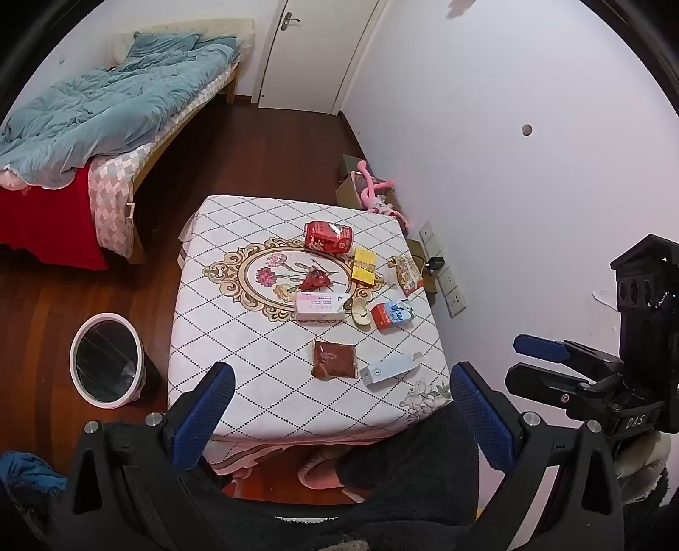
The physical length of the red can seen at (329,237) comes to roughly 0.109 m.
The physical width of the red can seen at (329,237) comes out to 0.070 m.
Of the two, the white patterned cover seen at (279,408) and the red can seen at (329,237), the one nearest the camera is the white patterned cover.
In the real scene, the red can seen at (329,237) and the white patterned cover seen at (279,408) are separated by 0.366 m, point to point.
